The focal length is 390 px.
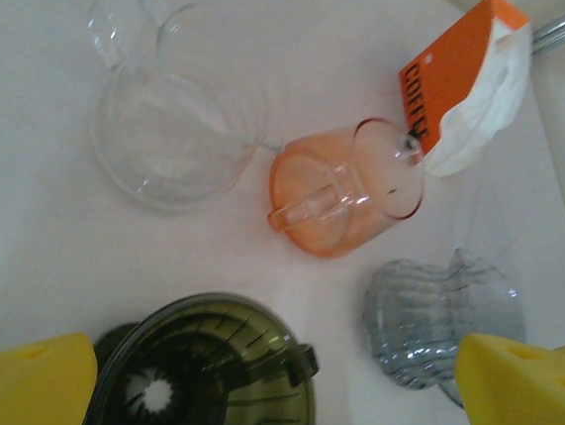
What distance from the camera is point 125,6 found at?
0.920 ft

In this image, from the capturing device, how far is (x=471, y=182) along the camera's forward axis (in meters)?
0.510

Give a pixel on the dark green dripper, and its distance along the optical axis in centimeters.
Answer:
(205, 377), 22.2 centimeters

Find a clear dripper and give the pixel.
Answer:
(165, 135)

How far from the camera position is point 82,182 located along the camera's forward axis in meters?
0.232

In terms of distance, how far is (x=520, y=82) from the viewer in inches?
15.16

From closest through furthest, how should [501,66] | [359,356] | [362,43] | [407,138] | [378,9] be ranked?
[407,138], [359,356], [501,66], [362,43], [378,9]

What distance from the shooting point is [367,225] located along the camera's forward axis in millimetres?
274

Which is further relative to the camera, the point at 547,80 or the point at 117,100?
the point at 547,80

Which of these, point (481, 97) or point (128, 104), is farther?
point (481, 97)

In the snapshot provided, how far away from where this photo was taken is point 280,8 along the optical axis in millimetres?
381

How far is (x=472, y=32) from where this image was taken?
38.2 centimetres

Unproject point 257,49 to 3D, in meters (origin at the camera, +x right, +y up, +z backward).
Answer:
(-0.022, 0.147, -0.348)

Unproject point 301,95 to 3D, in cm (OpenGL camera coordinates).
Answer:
(1.7, 11.0, -36.5)

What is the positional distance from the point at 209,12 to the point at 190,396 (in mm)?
296

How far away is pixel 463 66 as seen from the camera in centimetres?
38.5

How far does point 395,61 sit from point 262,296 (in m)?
0.348

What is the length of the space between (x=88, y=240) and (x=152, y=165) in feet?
0.210

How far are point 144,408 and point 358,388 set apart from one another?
173 mm
